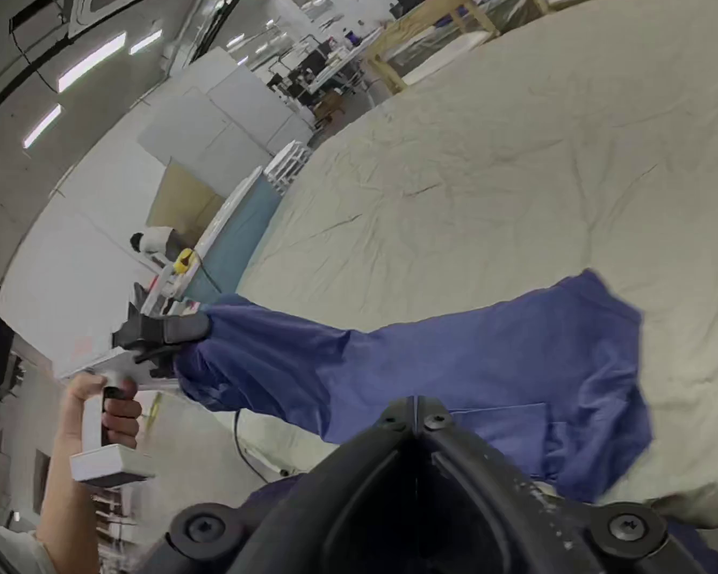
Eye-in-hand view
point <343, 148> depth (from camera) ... 39.7 in.
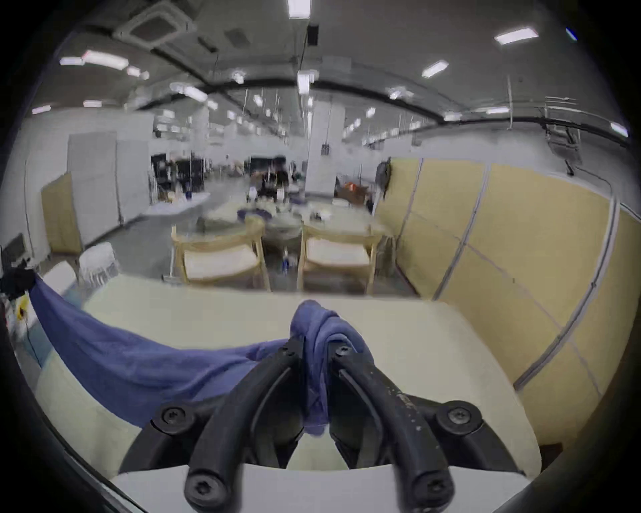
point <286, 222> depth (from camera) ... 69.9 in.
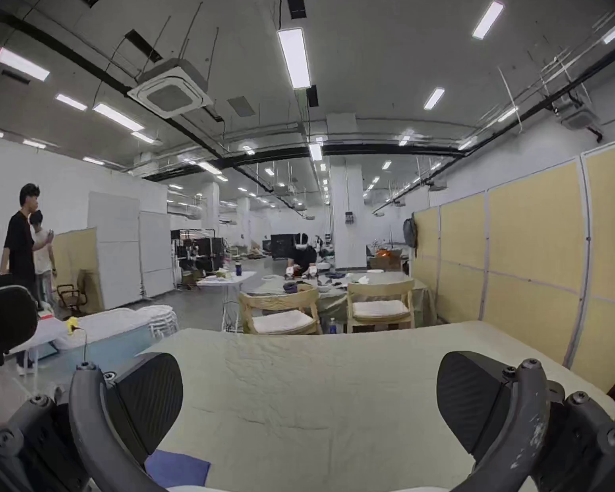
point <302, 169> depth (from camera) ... 331.8 in.
